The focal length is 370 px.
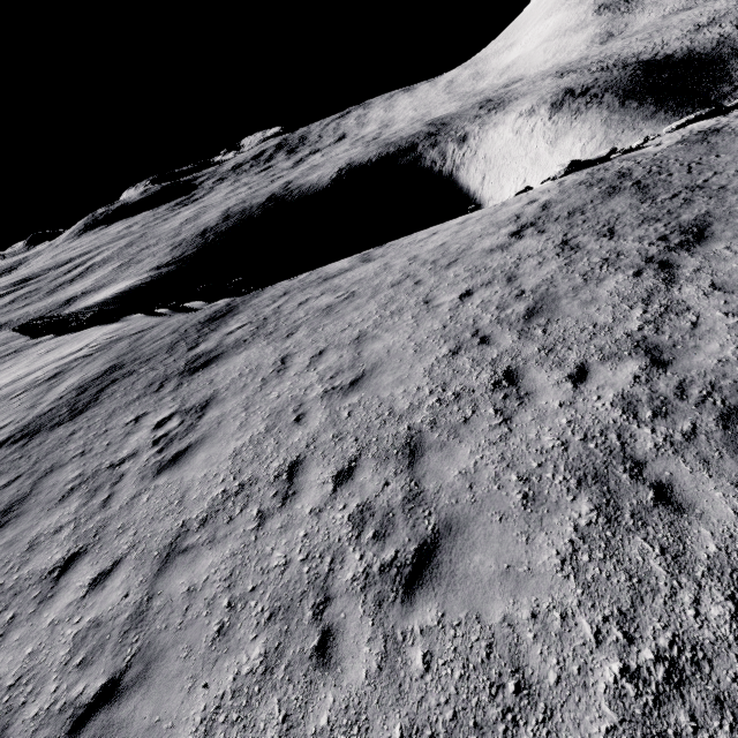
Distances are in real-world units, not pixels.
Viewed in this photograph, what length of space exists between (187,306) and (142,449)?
14825 mm

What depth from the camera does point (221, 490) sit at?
6.52 m

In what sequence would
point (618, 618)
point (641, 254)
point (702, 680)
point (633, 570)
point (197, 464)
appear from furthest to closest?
1. point (641, 254)
2. point (197, 464)
3. point (633, 570)
4. point (618, 618)
5. point (702, 680)

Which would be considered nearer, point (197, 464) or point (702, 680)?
point (702, 680)

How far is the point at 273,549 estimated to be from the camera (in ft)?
17.1

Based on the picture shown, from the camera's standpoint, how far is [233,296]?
64.8 feet

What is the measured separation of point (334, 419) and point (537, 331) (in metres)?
4.34

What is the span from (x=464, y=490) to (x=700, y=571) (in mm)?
2401

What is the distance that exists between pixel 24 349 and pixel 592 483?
30087 mm

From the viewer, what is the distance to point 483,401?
621 centimetres

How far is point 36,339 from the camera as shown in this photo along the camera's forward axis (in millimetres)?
24109

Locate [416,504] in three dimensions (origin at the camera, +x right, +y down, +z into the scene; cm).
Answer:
(66, 186, 505)

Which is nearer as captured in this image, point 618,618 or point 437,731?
point 437,731

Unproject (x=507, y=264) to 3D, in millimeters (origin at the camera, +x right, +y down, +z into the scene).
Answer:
(3804, -2857, 10102)

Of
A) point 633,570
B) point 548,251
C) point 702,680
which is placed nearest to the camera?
point 702,680

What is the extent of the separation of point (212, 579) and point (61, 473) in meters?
6.28

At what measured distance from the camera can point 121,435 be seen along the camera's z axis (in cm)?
931

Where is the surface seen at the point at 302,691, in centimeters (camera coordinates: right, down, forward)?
(-67, 328, 376)

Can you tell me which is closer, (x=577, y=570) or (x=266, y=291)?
(x=577, y=570)

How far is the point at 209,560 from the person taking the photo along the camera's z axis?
5402mm

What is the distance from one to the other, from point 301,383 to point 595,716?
6.98 metres

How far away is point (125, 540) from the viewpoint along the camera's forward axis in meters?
6.30

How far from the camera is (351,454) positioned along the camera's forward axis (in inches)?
244
